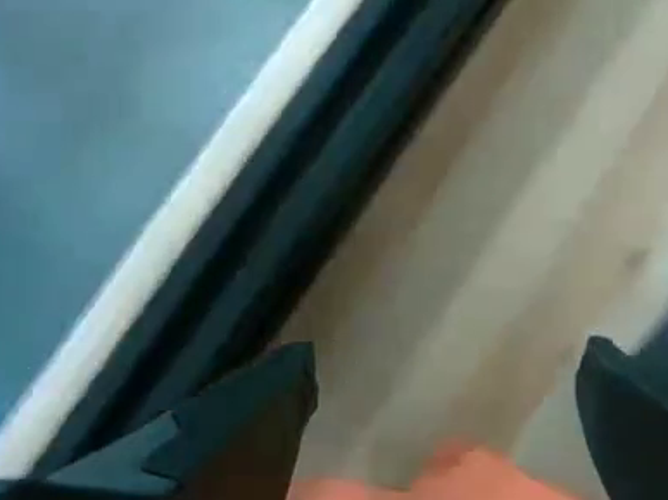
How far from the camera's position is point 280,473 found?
8.1 centimetres

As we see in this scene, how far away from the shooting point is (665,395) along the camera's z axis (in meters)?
0.074

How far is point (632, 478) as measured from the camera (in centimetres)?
7.9

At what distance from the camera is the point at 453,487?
11.4 centimetres

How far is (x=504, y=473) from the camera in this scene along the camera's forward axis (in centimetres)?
11.2

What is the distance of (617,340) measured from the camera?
4.34 inches

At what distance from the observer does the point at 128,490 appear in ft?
0.157
